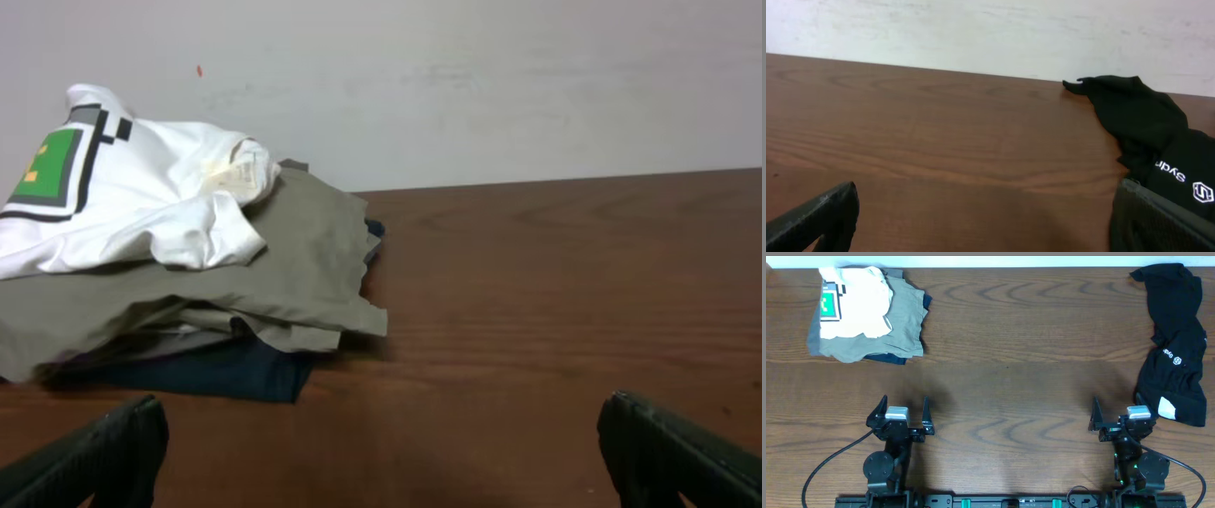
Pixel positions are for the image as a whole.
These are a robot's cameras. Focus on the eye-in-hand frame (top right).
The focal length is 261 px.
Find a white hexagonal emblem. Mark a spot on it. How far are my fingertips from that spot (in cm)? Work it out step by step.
Where the fingertips would meet: at (983, 202), depth ~ 9.5 cm
White hexagonal emblem: at (1202, 192), depth ~ 28.0 cm
Ahead = object depth - fingertip depth = 28.0 - 9.5 = 18.5 cm
Right of the fingertips ~ 23.8 cm
Down from the fingertips ~ 5.9 cm
Total distance = sqrt(ahead**2 + right**2 + down**2) = sqrt(18.5**2 + 23.8**2 + 5.9**2) = 30.7 cm
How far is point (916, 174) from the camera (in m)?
0.330
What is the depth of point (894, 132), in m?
0.401
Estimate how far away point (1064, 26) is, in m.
0.549
